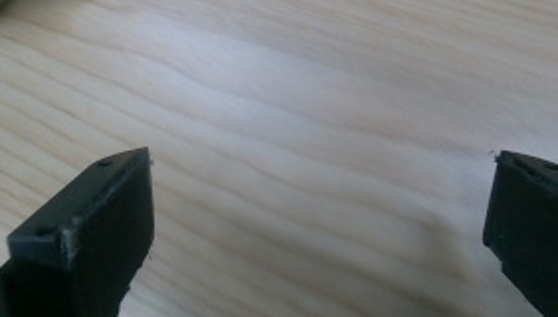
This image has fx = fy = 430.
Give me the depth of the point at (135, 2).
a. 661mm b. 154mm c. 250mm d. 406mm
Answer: b. 154mm
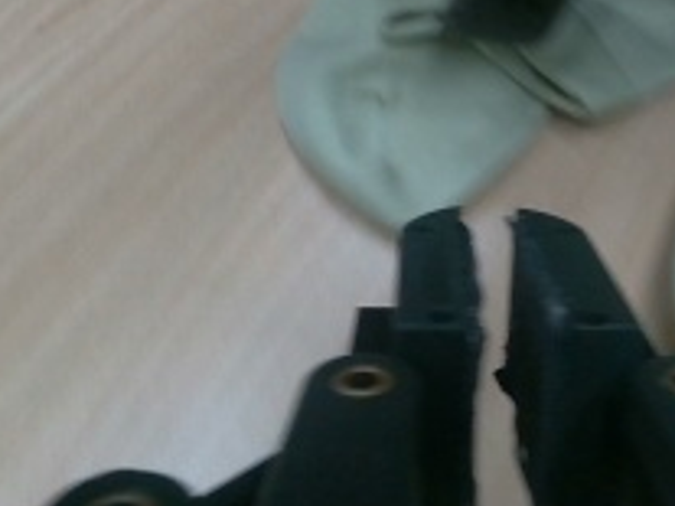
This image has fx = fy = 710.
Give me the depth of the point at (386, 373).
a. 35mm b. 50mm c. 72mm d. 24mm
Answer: c. 72mm
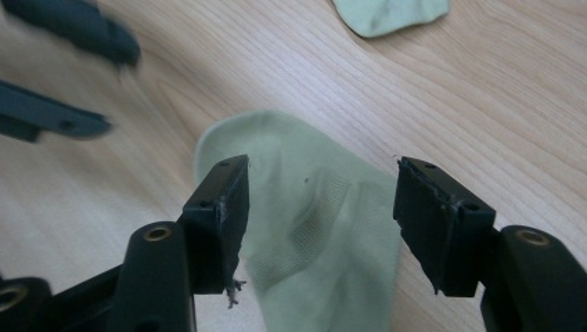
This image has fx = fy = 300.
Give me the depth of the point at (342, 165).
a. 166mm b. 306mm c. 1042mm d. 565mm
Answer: a. 166mm
